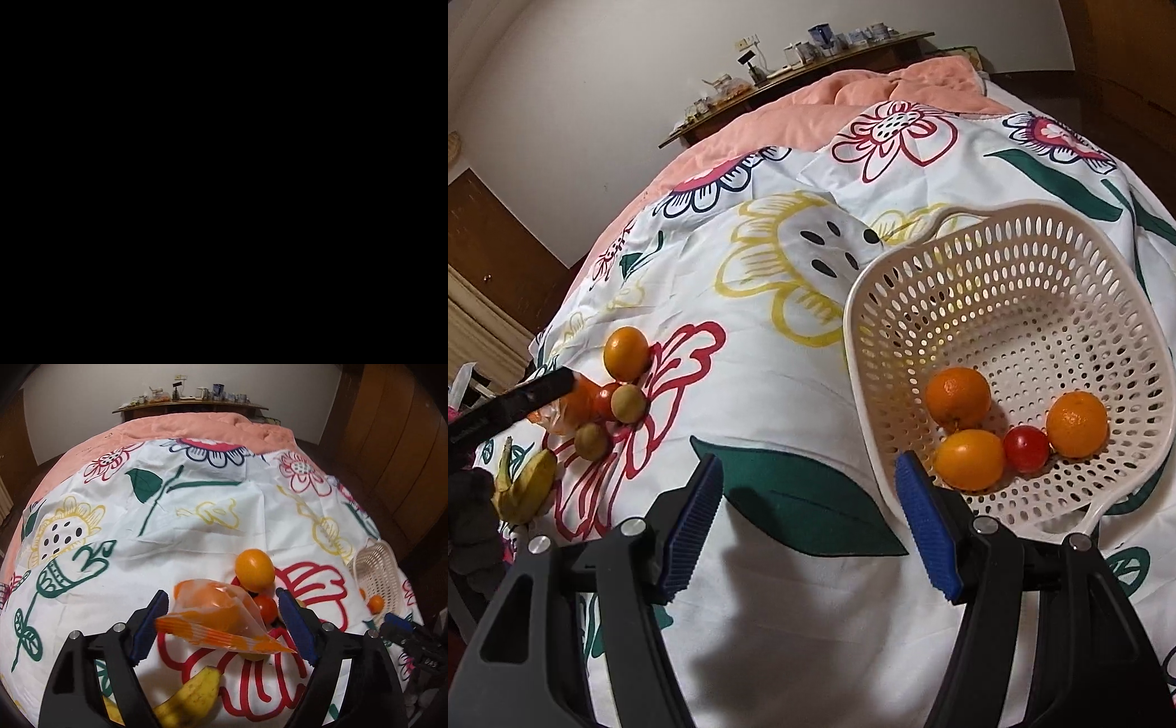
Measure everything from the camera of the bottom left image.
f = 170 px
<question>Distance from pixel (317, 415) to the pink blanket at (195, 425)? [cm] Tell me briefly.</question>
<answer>Looks like 302.1cm.</answer>
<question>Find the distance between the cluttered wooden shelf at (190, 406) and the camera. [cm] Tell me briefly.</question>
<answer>Close to 161.4cm.</answer>
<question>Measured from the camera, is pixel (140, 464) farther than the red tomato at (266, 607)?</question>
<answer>yep</answer>
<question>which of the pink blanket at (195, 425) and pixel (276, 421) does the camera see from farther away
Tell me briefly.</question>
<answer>Pixel (276, 421) sits farther back.</answer>
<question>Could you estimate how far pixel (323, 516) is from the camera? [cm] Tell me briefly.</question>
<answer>36.2cm or so.</answer>
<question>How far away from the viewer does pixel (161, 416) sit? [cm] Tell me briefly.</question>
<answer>79.1cm, roughly.</answer>
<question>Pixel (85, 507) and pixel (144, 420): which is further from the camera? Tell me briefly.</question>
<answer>Pixel (144, 420).</answer>
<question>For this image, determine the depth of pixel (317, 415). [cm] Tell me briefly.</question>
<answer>Around 208.6cm.</answer>
